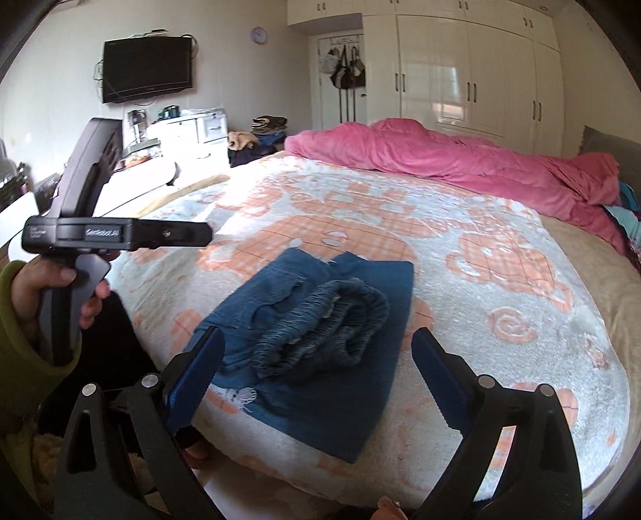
the surface at x=513, y=276 or the surface at x=247, y=118 farther away	the surface at x=247, y=118
the surface at x=421, y=83 depth	193.3 centimeters
depth of the surface at x=168, y=201	66.6 centimeters
estimated 3D distance, the surface at x=513, y=276 to the surface at x=245, y=165	102.0 centimeters
farther item, the surface at x=454, y=165 vs the surface at x=245, y=165	the surface at x=245, y=165
depth to the surface at x=298, y=468	14.7 centimeters
the surface at x=247, y=118–the surface at x=421, y=83 distance	189.2 centimeters
